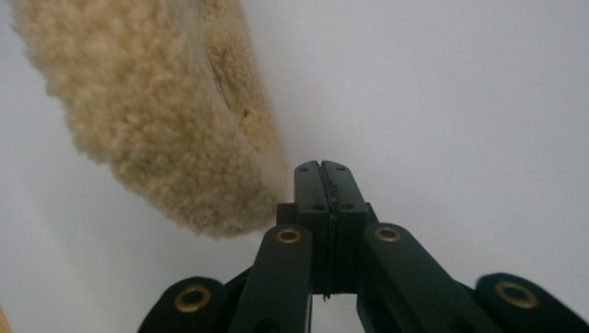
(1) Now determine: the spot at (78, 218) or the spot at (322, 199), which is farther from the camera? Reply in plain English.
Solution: The spot at (78, 218) is further away.
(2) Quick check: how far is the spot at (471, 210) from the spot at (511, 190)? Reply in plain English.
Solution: Somewhere around 3.0 centimetres.
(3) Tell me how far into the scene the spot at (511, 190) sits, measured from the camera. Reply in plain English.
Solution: I'd say 17.6 centimetres.
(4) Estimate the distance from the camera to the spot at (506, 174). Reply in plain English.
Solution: Its depth is about 18.1 centimetres.
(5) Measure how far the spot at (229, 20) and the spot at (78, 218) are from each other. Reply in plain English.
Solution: Around 14.2 centimetres, point to point.
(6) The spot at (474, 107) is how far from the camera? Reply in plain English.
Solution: It's 19.9 centimetres away.
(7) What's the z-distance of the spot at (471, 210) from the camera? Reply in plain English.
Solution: About 17.0 centimetres.
